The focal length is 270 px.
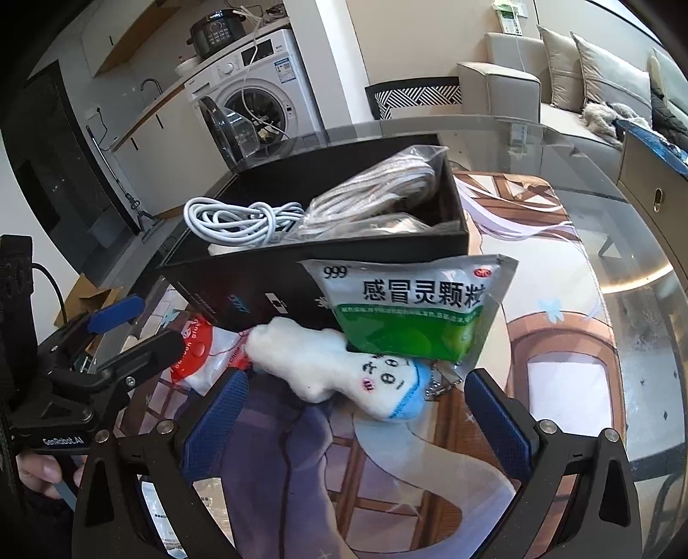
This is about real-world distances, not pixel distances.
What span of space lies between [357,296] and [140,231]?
2.467m

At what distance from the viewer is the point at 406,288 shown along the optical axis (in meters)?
0.102

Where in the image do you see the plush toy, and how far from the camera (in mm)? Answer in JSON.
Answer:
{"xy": [340, 370], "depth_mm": 115}

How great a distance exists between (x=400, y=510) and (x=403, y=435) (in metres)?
0.039

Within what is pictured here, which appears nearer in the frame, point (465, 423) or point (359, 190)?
point (465, 423)

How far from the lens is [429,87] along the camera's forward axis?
108.4 cm

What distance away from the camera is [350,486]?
105 mm

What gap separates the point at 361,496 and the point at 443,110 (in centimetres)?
167.3

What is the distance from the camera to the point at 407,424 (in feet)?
0.389

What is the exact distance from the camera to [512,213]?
193mm

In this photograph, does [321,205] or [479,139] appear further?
[479,139]

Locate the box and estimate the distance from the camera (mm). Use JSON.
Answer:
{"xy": [267, 296], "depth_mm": 137}

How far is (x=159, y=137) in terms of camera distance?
1.100 metres

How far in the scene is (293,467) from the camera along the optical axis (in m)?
0.116

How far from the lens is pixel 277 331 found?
0.126m

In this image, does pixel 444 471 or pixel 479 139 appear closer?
pixel 444 471

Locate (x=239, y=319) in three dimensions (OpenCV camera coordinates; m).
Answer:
(-0.079, 0.015, 0.166)

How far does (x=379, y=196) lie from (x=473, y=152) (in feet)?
1.172

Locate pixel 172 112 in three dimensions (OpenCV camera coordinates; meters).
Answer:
(-1.068, -1.072, 0.957)
